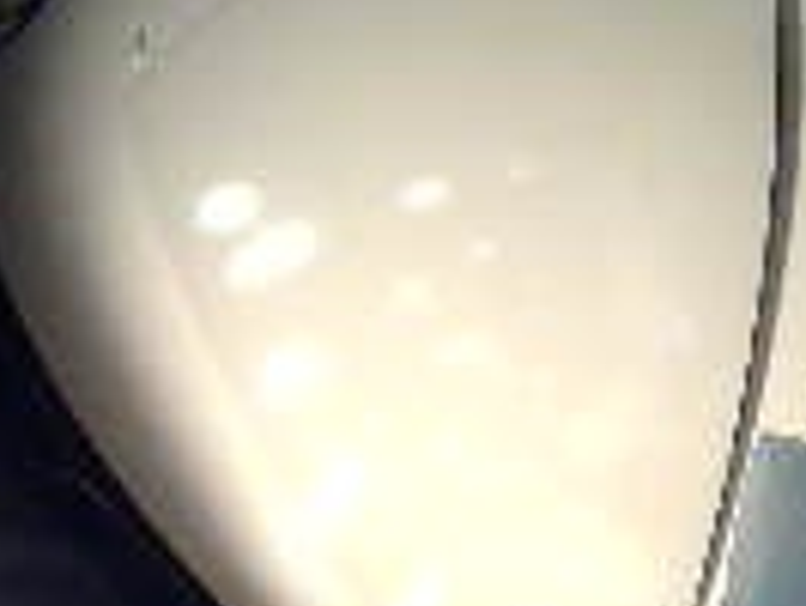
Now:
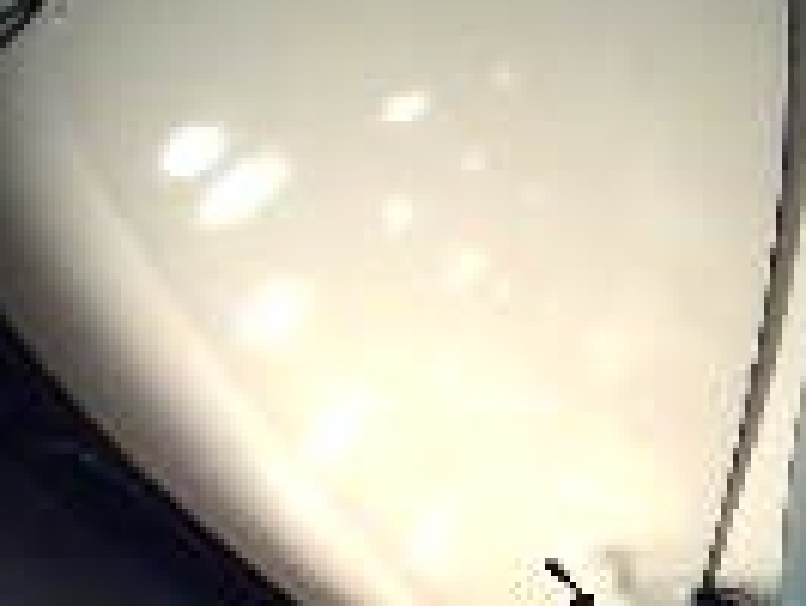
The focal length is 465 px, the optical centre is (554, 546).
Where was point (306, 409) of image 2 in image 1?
[321, 474]
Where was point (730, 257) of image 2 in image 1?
[709, 378]
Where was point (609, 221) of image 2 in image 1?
[612, 343]
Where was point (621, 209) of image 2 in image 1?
[623, 334]
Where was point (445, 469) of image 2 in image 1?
[447, 541]
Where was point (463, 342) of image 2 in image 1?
[479, 431]
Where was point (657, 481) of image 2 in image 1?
[640, 561]
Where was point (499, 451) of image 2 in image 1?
[500, 528]
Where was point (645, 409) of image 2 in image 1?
[632, 498]
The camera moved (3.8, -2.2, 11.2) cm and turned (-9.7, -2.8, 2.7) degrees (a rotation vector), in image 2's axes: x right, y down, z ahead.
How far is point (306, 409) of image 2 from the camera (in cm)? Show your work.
Match in image 1: (321, 474)
Lens distortion: too large to triangulate
Depth ≈ 112.9 cm
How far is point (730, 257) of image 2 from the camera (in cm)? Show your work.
Match in image 1: (709, 378)
Lens distortion: too large to triangulate
Depth ≈ 50.4 cm
